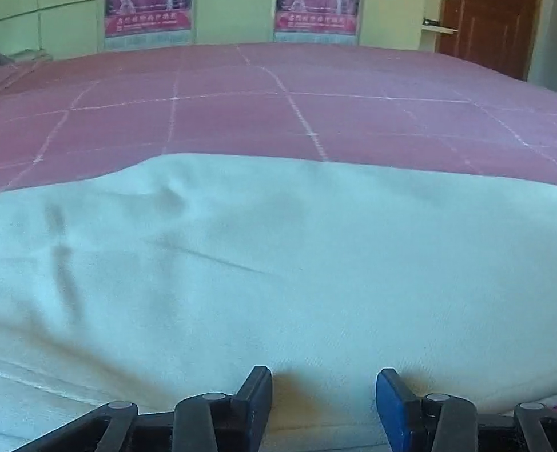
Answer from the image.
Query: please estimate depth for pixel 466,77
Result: Approximately 89.5 cm.
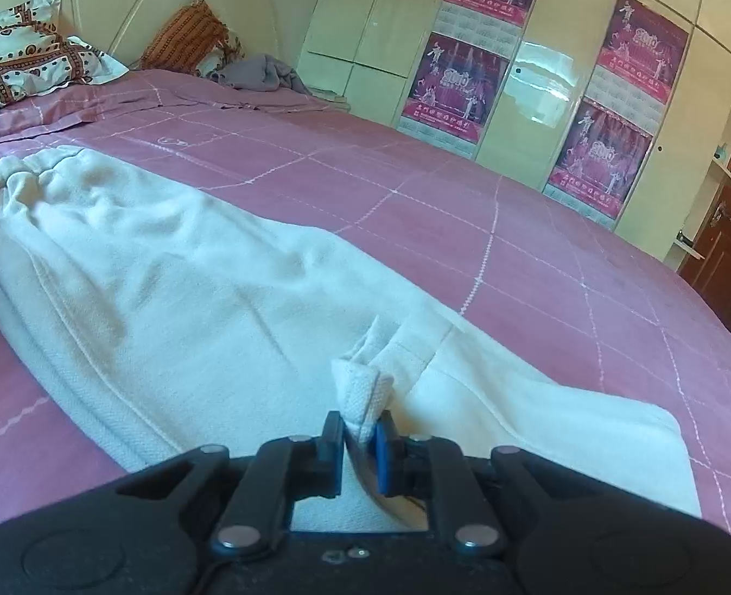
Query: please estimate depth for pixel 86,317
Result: Approximately 18.1 cm.
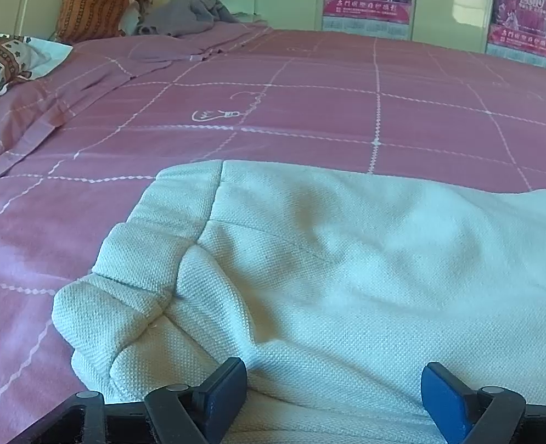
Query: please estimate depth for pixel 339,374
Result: Approximately 14.2 cm.
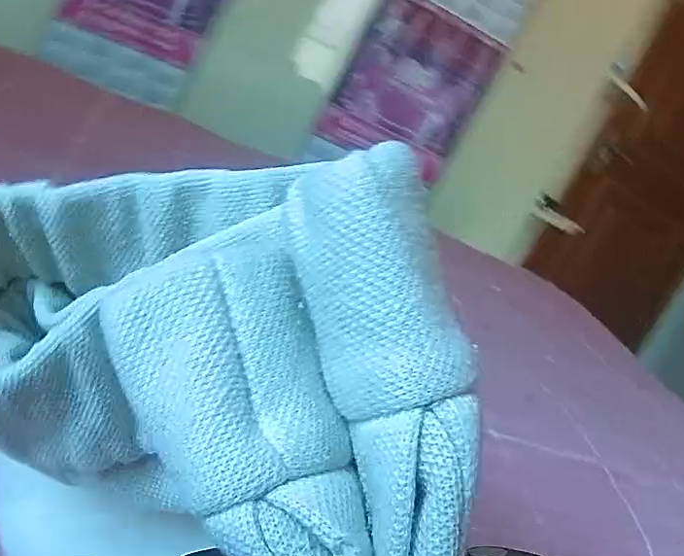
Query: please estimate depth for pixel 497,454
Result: Approximately 54.0 cm.
